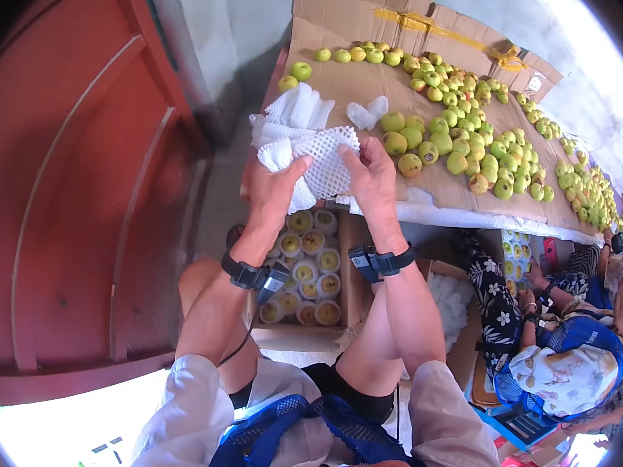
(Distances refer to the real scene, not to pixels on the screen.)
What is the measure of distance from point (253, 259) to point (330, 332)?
38.0cm

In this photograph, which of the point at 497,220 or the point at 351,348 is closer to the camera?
the point at 351,348

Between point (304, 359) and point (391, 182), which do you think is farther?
point (304, 359)

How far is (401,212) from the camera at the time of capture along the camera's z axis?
0.50 metres

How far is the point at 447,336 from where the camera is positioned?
0.68 m

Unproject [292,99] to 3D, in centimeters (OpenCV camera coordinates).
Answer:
(-4.8, -35.6, 56.0)

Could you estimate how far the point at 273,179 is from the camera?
319mm

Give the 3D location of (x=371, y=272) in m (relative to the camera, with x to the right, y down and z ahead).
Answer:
(0.099, 0.063, 0.383)

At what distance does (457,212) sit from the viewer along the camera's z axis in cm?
51.6

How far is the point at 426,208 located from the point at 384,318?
281 millimetres

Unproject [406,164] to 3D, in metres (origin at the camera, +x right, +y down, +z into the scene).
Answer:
(0.222, -0.164, 0.515)

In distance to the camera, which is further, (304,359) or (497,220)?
(304,359)

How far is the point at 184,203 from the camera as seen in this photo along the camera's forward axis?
33.22 inches

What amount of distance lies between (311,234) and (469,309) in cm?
61.8

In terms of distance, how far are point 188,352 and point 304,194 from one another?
30.8 cm

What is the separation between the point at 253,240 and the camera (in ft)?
1.05

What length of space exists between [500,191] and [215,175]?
1066 mm

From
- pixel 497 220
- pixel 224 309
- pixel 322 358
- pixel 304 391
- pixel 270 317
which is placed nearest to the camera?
pixel 224 309

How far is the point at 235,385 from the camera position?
0.39 meters

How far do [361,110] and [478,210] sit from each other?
0.40 m

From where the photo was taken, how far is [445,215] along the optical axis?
1.705ft

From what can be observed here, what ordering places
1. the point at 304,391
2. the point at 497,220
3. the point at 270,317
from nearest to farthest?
1. the point at 304,391
2. the point at 497,220
3. the point at 270,317

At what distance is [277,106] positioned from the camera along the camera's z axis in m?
0.54
